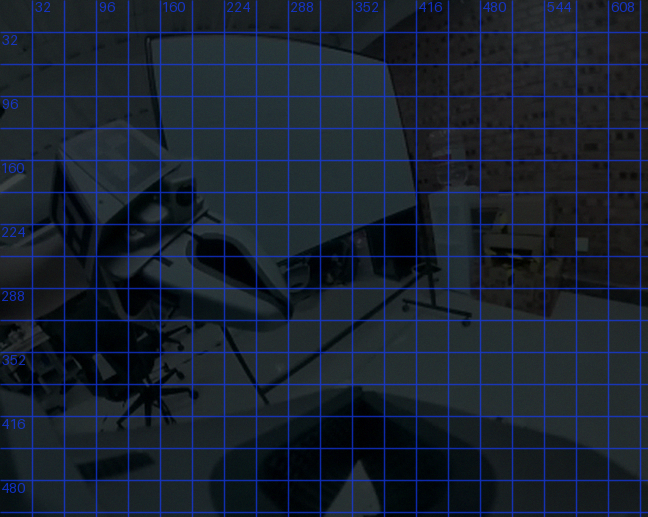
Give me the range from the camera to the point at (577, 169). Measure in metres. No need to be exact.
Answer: The depth of the point at (577, 169) is 0.9 m.
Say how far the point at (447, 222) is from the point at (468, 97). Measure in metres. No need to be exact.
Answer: The direct distance between the point at (447, 222) and the point at (468, 97) works out to 0.9 m.
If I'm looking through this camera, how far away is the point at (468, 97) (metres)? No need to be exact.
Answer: Measured from the camera, the point at (468, 97) is 1.3 m away.
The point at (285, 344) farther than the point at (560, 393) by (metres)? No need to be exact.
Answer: The point at (285, 344) is farther from the camera than the point at (560, 393) by 1.1 m.
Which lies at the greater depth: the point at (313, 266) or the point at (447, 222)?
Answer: Of the two, the point at (313, 266) and the point at (447, 222), the farther is the point at (313, 266).
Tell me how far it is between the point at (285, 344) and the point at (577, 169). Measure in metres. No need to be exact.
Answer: Going straight from the point at (285, 344) to the point at (577, 169) covers 2.3 m.
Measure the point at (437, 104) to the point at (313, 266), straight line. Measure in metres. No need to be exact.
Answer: Going straight from the point at (437, 104) to the point at (313, 266) covers 1.9 m.
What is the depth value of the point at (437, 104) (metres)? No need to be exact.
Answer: Looking through the camera, the point at (437, 104) is about 1.5 m away.
